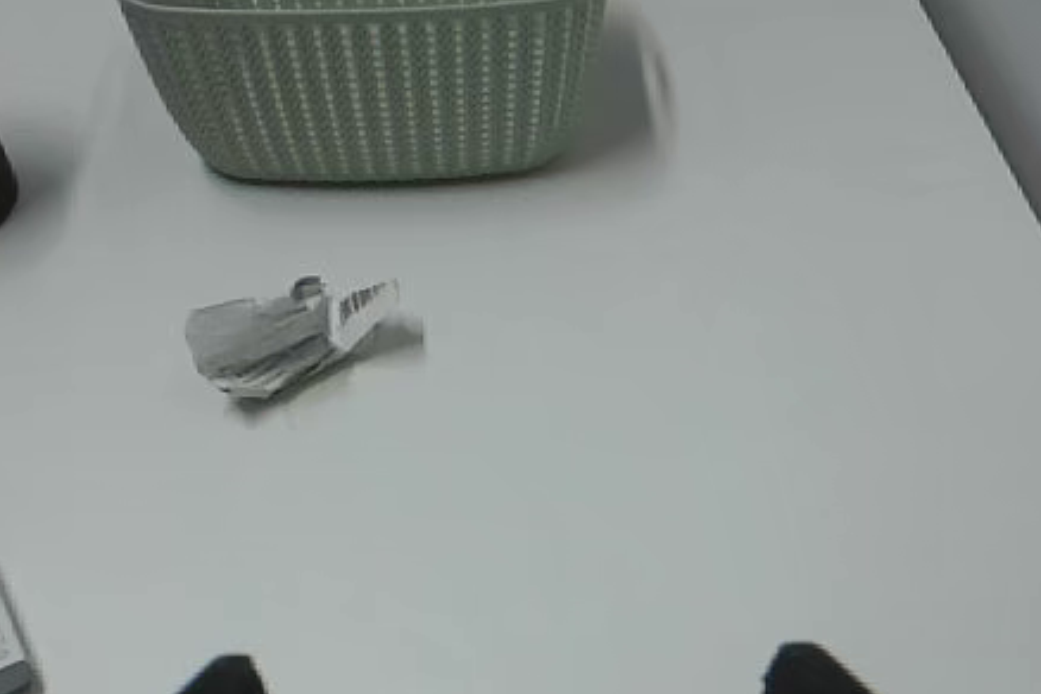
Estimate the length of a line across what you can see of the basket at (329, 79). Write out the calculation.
Physical size ≈ 16.7 cm
Edge pixels: (153, 78), (583, 78)
Size in the image = 583 - 153 = 430 px
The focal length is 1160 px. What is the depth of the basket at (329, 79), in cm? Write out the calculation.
Depth = focal length × physical size / size in the image = 1160 × 16.7 / 430 = 45.1 cm
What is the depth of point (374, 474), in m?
0.409
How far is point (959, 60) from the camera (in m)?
0.596
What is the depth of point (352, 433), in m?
0.420
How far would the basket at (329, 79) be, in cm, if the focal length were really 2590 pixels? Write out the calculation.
Depth = focal length × physical size / size in the image = 2590 × 16.7 / 430 = 100.6 cm
